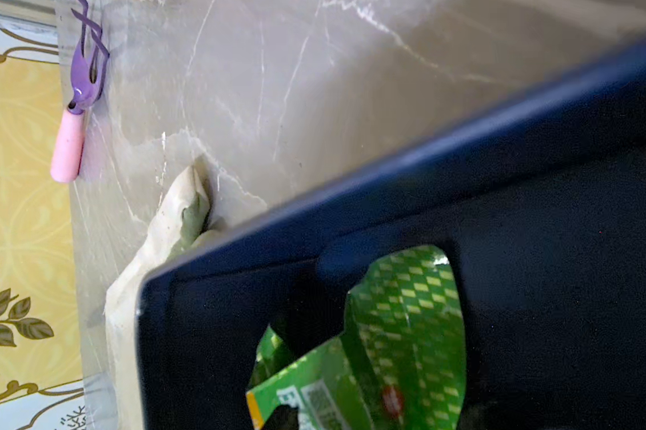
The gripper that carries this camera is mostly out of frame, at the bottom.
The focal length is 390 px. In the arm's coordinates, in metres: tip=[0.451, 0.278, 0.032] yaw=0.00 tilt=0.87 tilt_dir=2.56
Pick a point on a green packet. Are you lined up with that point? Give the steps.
Green packet: at (374, 388)
Where the gripper would land, going straight down: (369, 425)
Error right in the image ≈ -0.001 m
Error up in the image ≈ 0.008 m
Image right, in the arm's axes = (cos(yaw), sin(yaw)) = (cos(0.00), sin(0.00)) = (1.000, 0.000)
Image up, in the arm's axes = (-sin(yaw), cos(yaw)) = (0.000, 1.000)
Move = error right × image right + error up × image up = -0.001 × (1.000, 0.000) + 0.008 × (0.000, 1.000) = (-0.001, 0.008) m
Target = tip + move = (0.451, 0.278) + (-0.001, 0.008) = (0.450, 0.286) m
Distance to move = √((-0.001)² + 0.008²) = 0.008 m
Lined up (within 0.02 m)? 0.008 < 0.02, so yes
